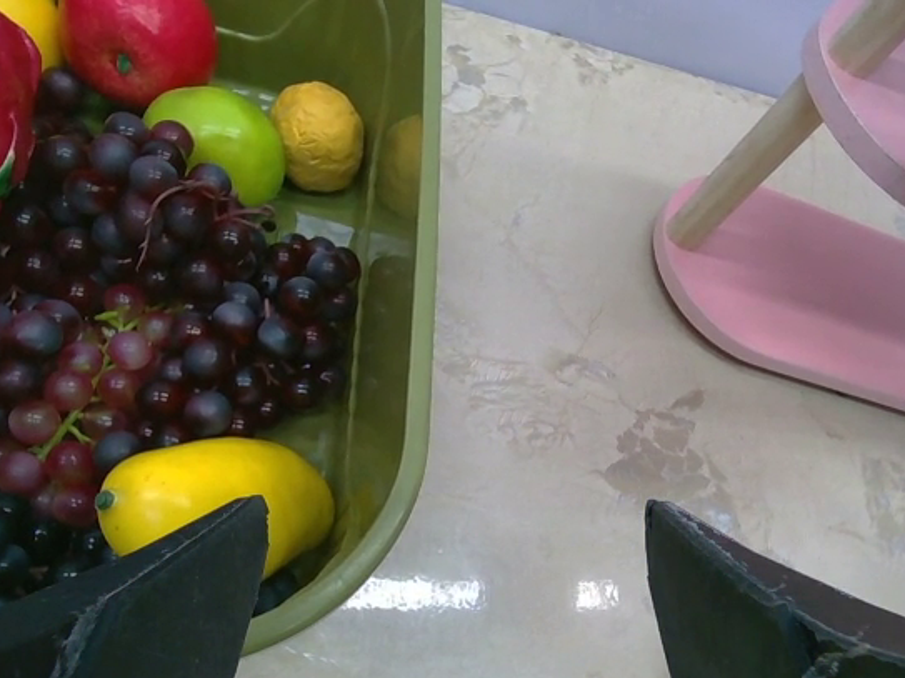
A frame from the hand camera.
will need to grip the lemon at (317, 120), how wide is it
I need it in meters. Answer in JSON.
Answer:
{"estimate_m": 0.049}
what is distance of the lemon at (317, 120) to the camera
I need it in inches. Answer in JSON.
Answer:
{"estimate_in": 14.7}
